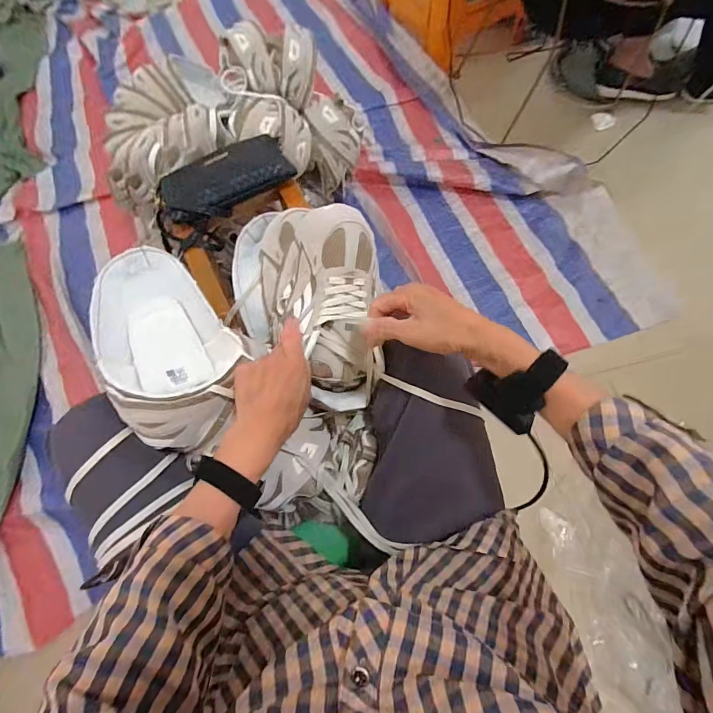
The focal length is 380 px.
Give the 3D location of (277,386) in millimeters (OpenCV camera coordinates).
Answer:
(-79, 30, 383)

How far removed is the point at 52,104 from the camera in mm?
1133

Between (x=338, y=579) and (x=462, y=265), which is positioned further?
(x=462, y=265)

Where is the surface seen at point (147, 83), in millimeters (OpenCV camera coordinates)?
(-405, -528, 733)

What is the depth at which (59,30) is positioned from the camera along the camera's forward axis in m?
1.23

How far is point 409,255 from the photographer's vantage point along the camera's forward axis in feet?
3.15

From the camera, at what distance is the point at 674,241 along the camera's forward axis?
1.00 meters

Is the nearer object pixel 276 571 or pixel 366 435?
pixel 276 571

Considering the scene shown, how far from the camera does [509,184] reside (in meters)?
0.97

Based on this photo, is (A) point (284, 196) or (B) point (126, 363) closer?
(B) point (126, 363)

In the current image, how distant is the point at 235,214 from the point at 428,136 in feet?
2.37

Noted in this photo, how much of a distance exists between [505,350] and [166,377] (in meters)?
0.39

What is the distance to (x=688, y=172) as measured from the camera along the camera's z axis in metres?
0.95

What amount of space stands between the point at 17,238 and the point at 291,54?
855 mm

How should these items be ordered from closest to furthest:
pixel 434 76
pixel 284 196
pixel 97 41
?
1. pixel 284 196
2. pixel 434 76
3. pixel 97 41

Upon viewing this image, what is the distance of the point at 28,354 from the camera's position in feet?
2.90

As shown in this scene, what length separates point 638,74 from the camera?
1.02 m

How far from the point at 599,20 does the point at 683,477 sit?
134.8cm

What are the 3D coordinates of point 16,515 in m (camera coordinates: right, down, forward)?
(-0.693, 0.324, 0.773)

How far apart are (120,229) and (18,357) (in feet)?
1.29

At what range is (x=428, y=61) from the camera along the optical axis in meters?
1.12

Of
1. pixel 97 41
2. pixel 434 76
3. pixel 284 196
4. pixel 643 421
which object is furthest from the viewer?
pixel 97 41

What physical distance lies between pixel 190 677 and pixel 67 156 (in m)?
1.36
